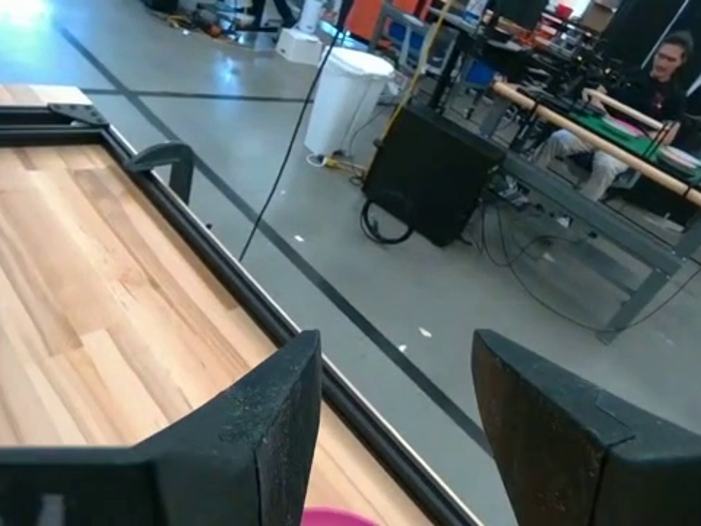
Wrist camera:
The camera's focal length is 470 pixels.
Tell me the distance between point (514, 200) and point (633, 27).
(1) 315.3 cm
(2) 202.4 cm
2
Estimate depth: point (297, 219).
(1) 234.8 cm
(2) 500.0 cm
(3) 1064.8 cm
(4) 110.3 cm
1
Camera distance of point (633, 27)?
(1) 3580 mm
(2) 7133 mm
1
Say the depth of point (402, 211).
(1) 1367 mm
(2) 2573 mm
2
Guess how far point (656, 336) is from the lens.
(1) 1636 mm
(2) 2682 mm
2
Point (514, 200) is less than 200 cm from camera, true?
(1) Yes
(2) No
2
